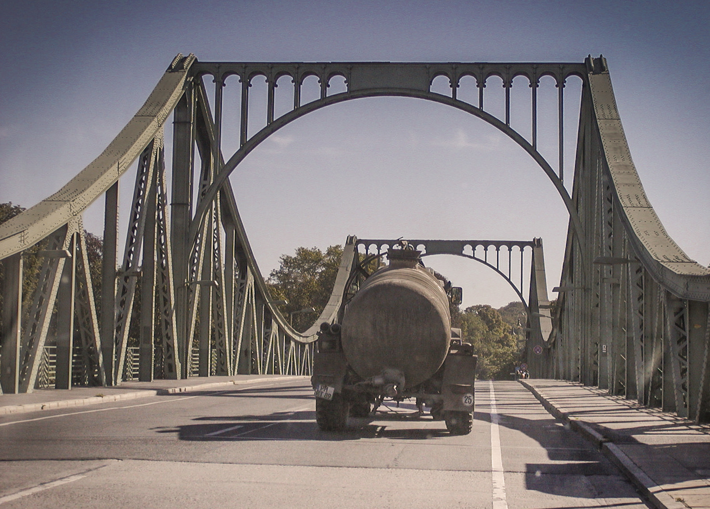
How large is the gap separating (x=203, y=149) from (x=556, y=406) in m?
18.2

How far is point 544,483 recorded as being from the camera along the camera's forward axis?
380 inches

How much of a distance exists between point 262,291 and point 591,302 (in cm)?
1921

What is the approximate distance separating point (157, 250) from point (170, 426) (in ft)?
48.0

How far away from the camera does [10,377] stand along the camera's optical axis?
798 inches

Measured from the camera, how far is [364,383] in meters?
15.1

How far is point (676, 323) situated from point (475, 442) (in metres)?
4.73

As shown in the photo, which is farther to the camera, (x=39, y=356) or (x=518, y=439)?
(x=39, y=356)

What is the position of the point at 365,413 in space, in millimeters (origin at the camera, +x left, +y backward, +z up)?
(-203, -18281, -3141)

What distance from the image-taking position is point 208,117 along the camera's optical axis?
32562 millimetres

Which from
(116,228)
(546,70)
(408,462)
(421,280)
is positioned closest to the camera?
(408,462)

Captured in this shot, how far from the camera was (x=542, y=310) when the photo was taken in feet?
206

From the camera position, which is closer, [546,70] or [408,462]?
[408,462]

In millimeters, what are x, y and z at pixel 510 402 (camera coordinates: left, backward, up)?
(-4304, -25547, -4094)

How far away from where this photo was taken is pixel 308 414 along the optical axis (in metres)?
19.0

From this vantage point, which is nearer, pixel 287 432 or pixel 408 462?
pixel 408 462

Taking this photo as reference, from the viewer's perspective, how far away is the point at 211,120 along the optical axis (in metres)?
32.8

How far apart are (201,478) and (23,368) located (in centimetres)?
1318

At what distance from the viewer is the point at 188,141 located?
31094 mm

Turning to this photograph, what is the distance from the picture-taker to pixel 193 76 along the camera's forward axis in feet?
103

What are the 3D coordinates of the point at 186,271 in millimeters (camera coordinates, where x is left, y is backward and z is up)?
(5605, -30719, -578)

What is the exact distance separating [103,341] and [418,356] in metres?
13.2

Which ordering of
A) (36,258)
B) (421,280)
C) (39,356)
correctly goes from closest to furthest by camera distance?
(421,280)
(39,356)
(36,258)
